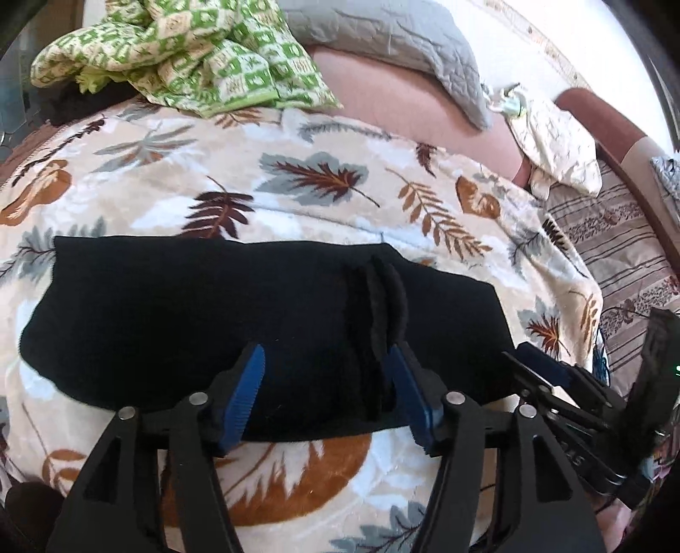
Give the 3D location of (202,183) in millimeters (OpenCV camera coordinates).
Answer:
(-131, -100, 244)

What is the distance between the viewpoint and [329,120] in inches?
17.00

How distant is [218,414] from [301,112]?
1.571 feet

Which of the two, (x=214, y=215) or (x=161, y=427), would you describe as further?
(x=214, y=215)

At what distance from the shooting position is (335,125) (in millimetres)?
414

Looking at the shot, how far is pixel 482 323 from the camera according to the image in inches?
7.82

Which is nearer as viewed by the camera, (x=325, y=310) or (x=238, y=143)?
(x=325, y=310)

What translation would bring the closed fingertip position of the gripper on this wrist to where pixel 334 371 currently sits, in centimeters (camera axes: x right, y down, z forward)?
(0.5, 2.4, 2.6)

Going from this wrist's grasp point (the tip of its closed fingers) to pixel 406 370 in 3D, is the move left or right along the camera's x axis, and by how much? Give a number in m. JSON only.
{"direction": "right", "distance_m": 0.031}

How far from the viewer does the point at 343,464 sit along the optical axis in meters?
0.138

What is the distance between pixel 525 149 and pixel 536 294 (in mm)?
488

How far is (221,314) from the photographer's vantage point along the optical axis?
0.506 feet

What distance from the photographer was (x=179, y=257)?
16.4 centimetres

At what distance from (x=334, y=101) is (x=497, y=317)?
450 millimetres

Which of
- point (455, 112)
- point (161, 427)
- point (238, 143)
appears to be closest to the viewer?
point (161, 427)

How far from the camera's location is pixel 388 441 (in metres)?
0.153

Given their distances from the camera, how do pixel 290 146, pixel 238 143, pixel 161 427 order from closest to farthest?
pixel 161 427 → pixel 238 143 → pixel 290 146

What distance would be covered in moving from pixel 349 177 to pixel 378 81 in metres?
0.331

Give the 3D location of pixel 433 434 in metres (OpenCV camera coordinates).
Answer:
(0.032, 0.046, 0.063)

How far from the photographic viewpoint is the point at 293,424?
0.138m

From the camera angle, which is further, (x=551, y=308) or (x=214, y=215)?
(x=551, y=308)

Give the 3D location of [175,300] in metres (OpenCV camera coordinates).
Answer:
(-0.096, 0.014, 0.147)

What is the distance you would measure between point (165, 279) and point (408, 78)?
1.992ft

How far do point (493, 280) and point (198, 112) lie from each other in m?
0.501

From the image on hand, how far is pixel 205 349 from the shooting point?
14.0cm

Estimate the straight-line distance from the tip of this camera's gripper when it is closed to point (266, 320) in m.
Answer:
0.050

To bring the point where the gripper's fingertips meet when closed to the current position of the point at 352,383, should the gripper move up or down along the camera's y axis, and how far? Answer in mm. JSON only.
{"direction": "down", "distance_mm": 31}
